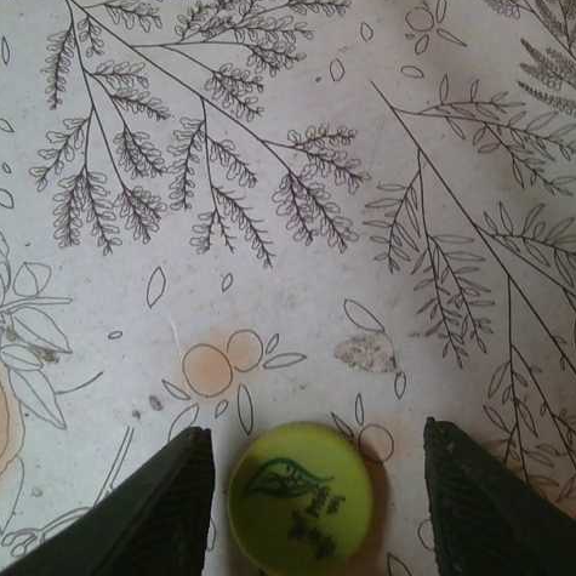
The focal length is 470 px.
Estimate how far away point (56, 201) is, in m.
0.12
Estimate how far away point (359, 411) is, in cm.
10.8
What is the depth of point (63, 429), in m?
0.11
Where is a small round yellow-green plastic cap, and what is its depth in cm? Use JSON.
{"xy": [301, 494], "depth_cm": 9.6}
